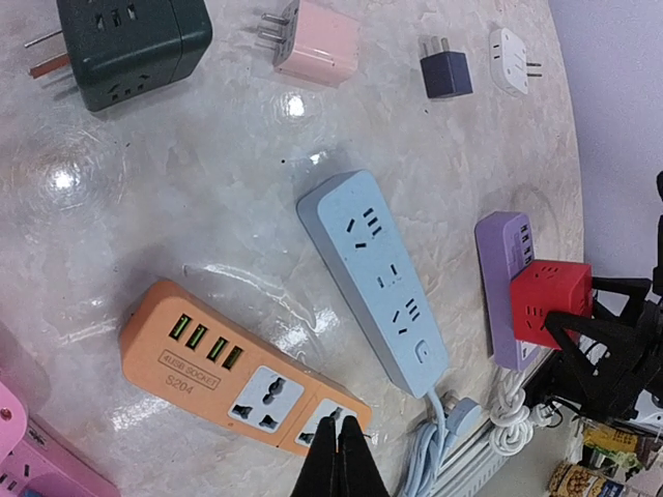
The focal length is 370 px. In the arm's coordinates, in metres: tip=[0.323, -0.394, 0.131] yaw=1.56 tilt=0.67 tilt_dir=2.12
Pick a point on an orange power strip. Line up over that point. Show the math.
Orange power strip: at (188, 354)
Going straight down, the gripper lands at: (232, 338)
Gap right in the picture ≈ -0.022 m
Gap up in the picture ≈ -0.004 m
Picture right, in the arm's axes = (cos(yaw), sin(yaw)) = (cos(1.56), sin(1.56)) = (0.011, 1.000)
Picture up, in the arm's axes = (-sin(yaw), cos(yaw)) = (-1.000, 0.011)
Move = gap right × picture right + gap up × picture up = -0.022 × (0.011, 1.000) + (-0.004) × (-1.000, 0.011) = (0.004, -0.022) m
Goal = tip + move = (0.323, -0.394) + (0.004, -0.022) = (0.327, -0.416) m
Distance to move = √(0.004² + (-0.022)²) = 0.022 m
Already lined up (within 0.02 m)? 0.022 ≥ 0.02, so no
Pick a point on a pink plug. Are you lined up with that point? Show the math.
Pink plug: at (316, 38)
Going straight down, the gripper lands at: (232, 338)
Gap right in the picture ≈ 0.051 m
Gap up in the picture ≈ 0.155 m
Picture right, in the arm's axes = (cos(yaw), sin(yaw)) = (cos(1.56), sin(1.56)) = (0.011, 1.000)
Picture up, in the arm's axes = (-sin(yaw), cos(yaw)) = (-1.000, 0.011)
Move = gap right × picture right + gap up × picture up = 0.051 × (0.011, 1.000) + 0.155 × (-1.000, 0.011) = (-0.154, 0.053) m
Goal = tip + move = (0.323, -0.394) + (-0.154, 0.053) = (0.169, -0.341) m
Distance to move = √((-0.154)² + 0.053²) = 0.163 m
Lined up (within 0.02 m)? 0.163 ≥ 0.02, so no
